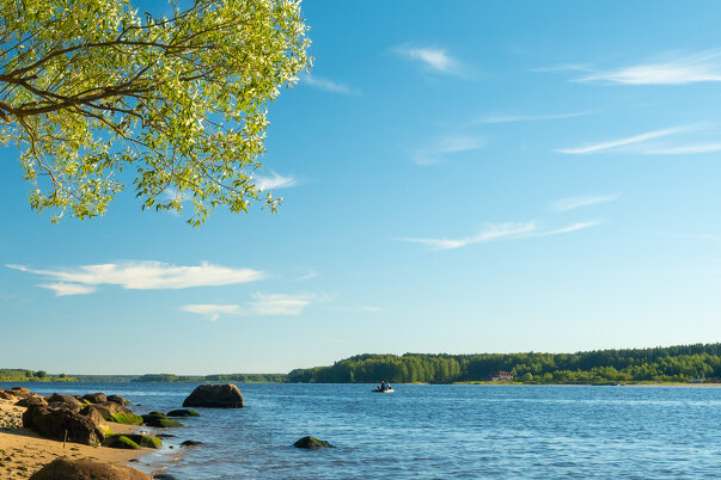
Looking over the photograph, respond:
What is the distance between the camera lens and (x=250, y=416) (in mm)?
56959

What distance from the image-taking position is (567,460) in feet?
102

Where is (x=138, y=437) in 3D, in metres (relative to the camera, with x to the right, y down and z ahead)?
(-8.10, 7.21, 27.02)

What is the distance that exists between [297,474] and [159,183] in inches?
456

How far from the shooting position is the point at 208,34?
13.8m

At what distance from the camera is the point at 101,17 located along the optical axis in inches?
557

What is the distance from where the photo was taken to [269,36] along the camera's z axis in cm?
1393

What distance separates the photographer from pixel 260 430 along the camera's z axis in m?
41.5

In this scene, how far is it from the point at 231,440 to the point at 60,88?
76.3ft

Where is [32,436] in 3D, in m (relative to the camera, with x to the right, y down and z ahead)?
(-10.25, 6.15, 22.75)

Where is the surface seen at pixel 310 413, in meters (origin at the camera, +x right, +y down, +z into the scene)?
(-4.29, 14.48, 63.77)

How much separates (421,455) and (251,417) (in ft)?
89.5

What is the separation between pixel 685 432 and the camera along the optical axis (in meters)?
49.5

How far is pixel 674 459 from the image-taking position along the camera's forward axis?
32844 mm

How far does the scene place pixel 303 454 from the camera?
28821mm
